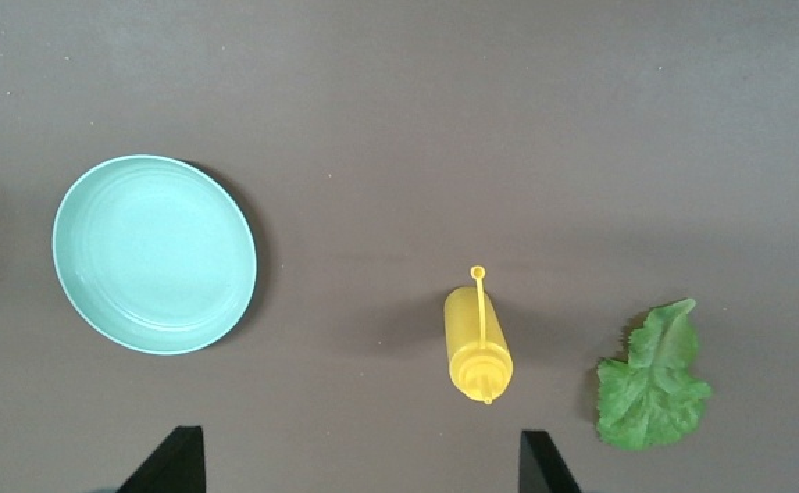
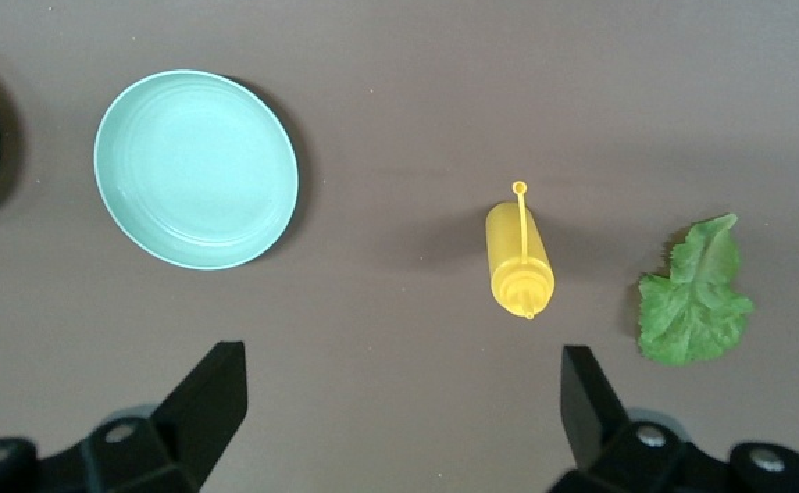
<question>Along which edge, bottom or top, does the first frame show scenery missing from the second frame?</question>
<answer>top</answer>
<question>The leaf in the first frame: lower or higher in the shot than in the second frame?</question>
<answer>lower</answer>
